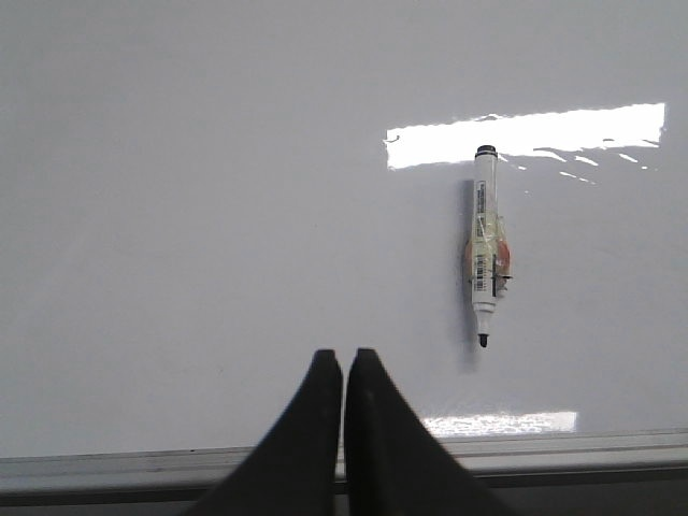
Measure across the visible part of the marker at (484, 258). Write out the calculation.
Real span ≈ 13.6 cm
Opposite edges: (483, 145), (486, 345)
Span in the image = √((486 - 483)² + (345 - 145)²) = 200 px
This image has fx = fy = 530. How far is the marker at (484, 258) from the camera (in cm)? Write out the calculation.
Depth = focal length × real span / span in the image = 530 × 13.6 / 200 = 36.0 cm
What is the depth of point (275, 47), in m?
0.43
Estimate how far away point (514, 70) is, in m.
0.42
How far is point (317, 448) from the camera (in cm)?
7.6
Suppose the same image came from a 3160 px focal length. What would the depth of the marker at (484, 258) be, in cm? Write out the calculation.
Depth = focal length × real span / span in the image = 3160 × 13.6 / 200 = 214.9 cm
